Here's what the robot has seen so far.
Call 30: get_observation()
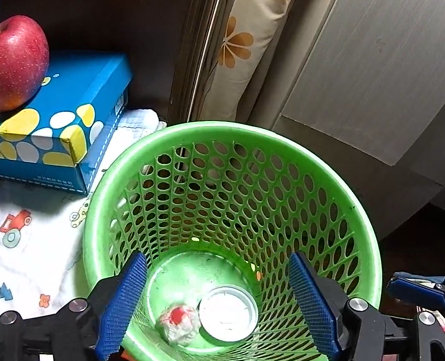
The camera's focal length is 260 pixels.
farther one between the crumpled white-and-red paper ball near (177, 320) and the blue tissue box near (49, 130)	The crumpled white-and-red paper ball
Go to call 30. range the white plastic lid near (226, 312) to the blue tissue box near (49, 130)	34 cm
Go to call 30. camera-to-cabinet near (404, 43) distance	37 cm
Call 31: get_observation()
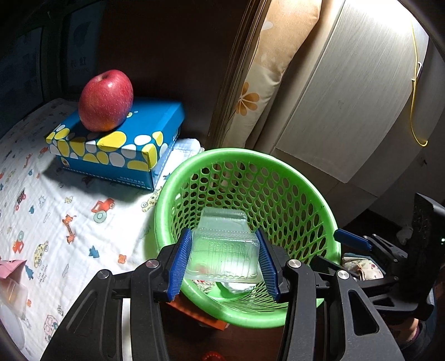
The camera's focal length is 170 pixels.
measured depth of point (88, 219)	19 cm
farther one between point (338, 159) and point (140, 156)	Point (338, 159)
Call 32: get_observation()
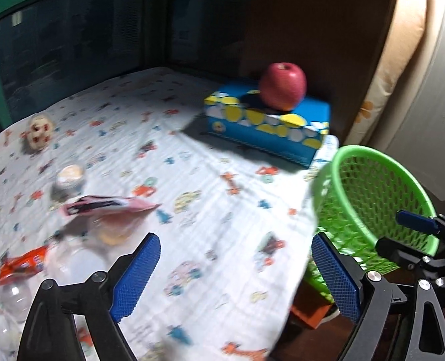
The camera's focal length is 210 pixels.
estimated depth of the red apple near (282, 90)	29 cm
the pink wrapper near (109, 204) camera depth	22 cm
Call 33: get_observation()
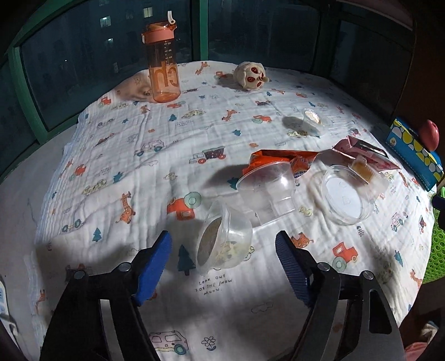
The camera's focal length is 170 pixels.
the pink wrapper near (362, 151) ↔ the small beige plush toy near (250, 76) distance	33 cm
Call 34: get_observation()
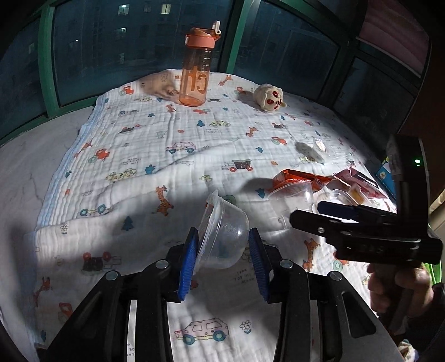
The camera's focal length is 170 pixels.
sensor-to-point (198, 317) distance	13 cm
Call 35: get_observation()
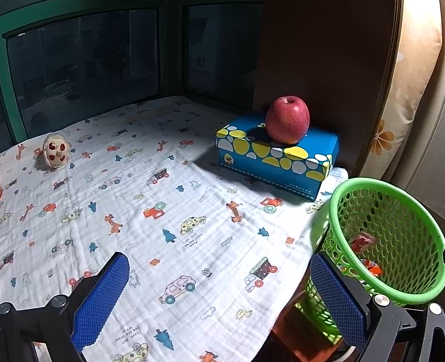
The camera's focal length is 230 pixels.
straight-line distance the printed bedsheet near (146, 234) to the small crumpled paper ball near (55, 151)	36 cm
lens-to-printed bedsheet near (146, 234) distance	34 cm
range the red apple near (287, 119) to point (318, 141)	10 cm
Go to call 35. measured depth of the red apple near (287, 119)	36 cm
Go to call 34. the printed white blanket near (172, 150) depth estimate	28 cm
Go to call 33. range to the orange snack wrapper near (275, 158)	17 cm
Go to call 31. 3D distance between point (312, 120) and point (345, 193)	44 cm
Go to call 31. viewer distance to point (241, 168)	31 cm
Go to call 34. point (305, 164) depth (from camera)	33 cm
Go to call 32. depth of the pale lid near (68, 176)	28 cm
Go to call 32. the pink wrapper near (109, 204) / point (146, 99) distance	41 cm
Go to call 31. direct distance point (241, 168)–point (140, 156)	18 cm
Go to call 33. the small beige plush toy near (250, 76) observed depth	38 cm
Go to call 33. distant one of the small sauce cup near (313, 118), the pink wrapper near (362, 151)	The small sauce cup
